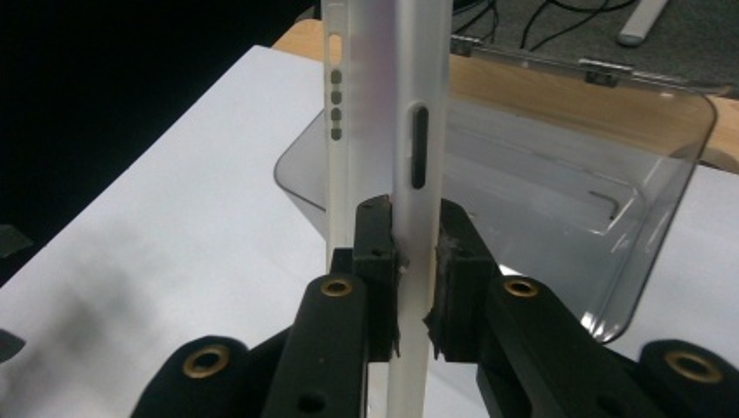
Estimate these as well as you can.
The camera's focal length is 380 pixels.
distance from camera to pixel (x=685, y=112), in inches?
8.9 inches.
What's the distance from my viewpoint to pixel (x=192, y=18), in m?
0.658 meters.
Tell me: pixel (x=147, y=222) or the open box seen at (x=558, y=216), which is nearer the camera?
The open box seen at (x=558, y=216).
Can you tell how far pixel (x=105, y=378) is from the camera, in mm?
335 millimeters.
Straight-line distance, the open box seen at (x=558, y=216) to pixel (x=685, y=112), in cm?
10.6 centimeters.
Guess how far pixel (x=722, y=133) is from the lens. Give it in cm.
32.1 centimeters.
